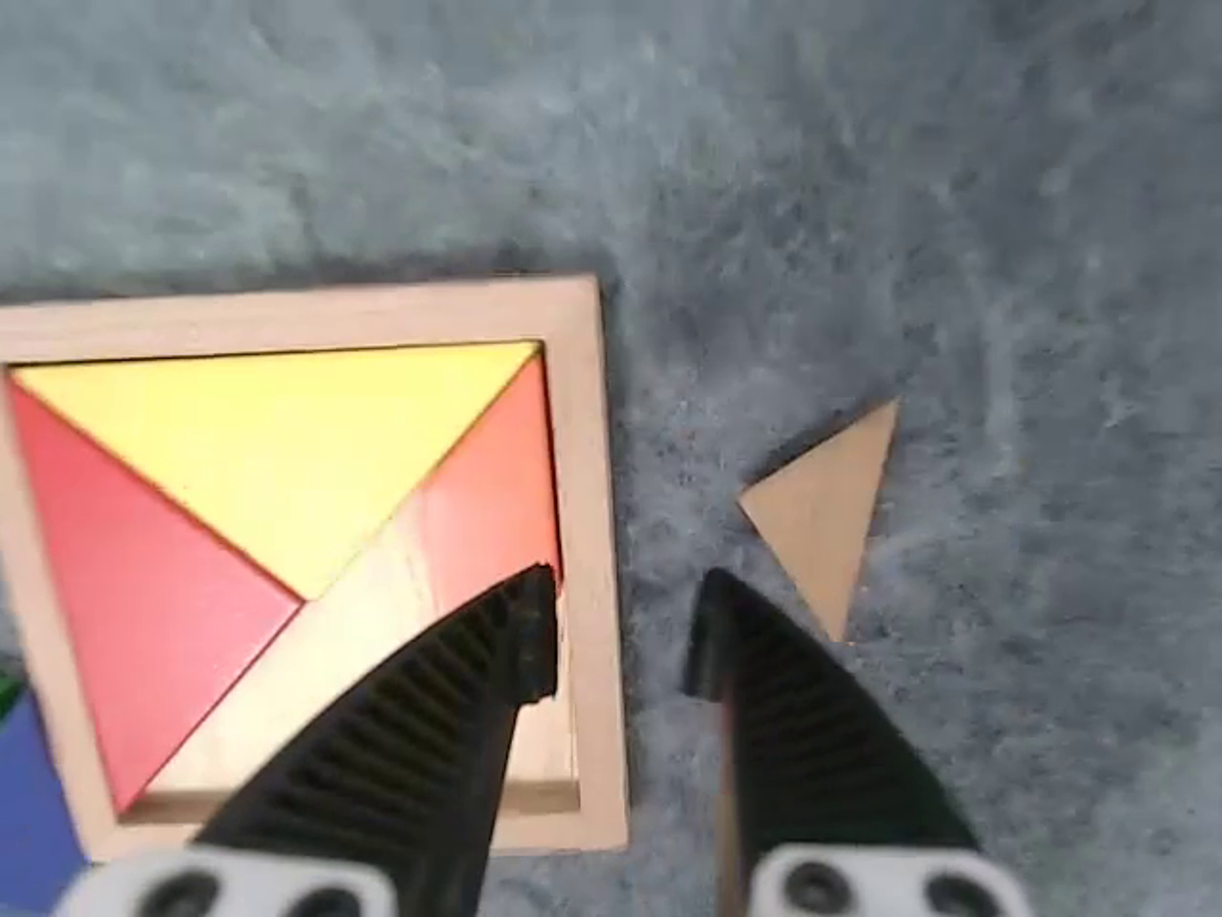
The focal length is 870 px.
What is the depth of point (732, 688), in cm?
10.6
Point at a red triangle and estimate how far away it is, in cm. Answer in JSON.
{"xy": [136, 583], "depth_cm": 18.2}
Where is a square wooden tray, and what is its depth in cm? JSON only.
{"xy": [598, 478], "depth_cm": 17.1}
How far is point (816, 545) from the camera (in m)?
0.17
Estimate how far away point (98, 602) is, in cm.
18.4
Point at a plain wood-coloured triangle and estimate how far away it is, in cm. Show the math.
Pixel: (827, 514)
Edge pixels: (744, 492), (870, 522)
Apparent size = sqrt((870 - 744)**2 + (522 - 492)**2) = 130 px
True size ~ 2.5 cm
Distance = focal length * true size / apparent size = 870 * 2.5 / 130 = 16.7 cm
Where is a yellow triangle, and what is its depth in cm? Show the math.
Pixel: (289, 430)
Edge pixels: (274, 354), (285, 583)
Apparent size = sqrt((285 - 274)**2 + (583 - 354)**2) = 229 px
True size ~ 4.8 cm
Distance = focal length * true size / apparent size = 870 * 4.8 / 229 = 18.2 cm
